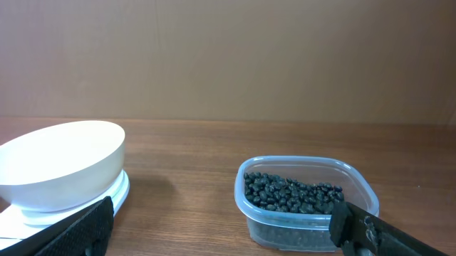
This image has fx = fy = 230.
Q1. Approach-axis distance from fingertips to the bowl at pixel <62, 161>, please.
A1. about 9.7 inches

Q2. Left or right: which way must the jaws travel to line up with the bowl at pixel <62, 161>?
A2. left

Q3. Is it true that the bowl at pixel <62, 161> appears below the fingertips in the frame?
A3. no

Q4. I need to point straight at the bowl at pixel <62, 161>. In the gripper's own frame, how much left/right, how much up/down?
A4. 10.7 inches to the left, then 5.4 inches down

